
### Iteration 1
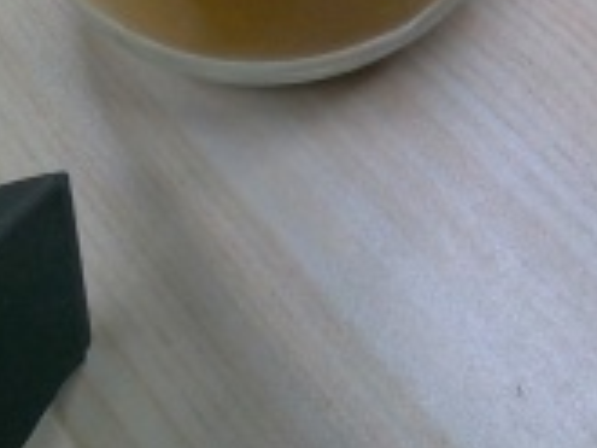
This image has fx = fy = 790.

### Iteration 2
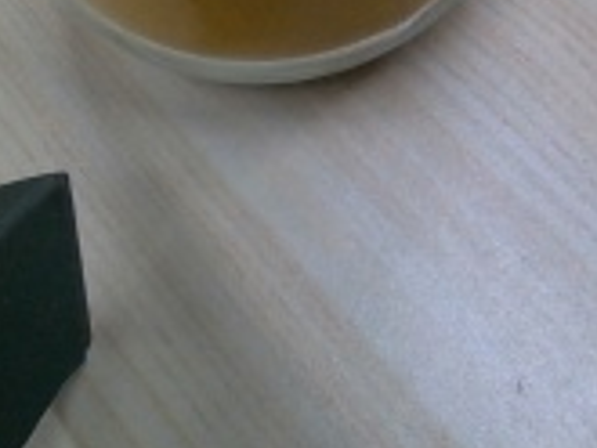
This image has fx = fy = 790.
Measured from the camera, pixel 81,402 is 0.13m away.
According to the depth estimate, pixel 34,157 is 0.15m from the camera.
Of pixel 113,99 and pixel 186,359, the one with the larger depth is pixel 113,99.
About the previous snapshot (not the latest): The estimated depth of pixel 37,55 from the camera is 0.16m.
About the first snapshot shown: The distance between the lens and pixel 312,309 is 0.13m.
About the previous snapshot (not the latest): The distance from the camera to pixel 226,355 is 0.13m.
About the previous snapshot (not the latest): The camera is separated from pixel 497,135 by 0.14m.
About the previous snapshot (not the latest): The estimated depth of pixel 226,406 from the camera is 0.13m.
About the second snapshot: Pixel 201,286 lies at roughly 0.14m from the camera.
